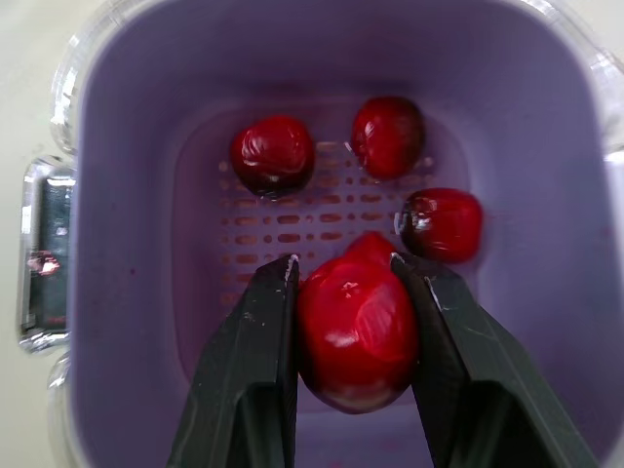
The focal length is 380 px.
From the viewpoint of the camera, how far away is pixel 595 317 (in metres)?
0.11

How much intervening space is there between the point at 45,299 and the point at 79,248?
71 millimetres

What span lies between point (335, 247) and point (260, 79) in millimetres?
70

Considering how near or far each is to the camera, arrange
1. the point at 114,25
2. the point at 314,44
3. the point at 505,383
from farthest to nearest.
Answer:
the point at 314,44 → the point at 114,25 → the point at 505,383

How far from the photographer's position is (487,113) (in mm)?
137

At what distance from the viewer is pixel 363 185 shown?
0.514ft

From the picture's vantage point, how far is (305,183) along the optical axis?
0.15 m

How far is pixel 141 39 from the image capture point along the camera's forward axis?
10.2 centimetres

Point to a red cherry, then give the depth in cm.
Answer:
(357, 331), 6.9 cm

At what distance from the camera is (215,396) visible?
5.7cm

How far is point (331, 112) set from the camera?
0.509 feet

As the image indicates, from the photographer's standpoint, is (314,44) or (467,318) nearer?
(467,318)

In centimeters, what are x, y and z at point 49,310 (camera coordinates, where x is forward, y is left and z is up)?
(14.3, 10.0, -2.8)

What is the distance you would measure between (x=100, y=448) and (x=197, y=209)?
8.9cm

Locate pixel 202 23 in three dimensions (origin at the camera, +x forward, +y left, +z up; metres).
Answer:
(0.106, 0.031, 0.059)

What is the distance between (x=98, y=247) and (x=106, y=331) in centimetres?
2.3

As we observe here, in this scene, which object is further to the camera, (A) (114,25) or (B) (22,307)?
(B) (22,307)

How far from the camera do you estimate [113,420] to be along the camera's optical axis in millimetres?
98
